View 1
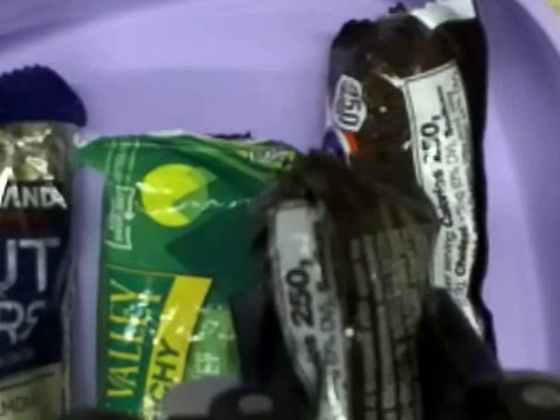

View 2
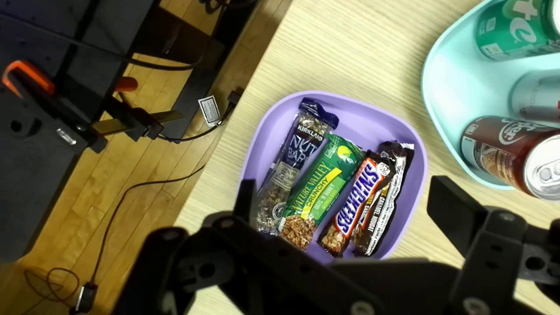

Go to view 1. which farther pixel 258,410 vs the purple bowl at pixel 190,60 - The purple bowl at pixel 190,60.
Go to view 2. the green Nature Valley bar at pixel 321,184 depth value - 13 in.
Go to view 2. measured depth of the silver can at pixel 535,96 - 12 in.
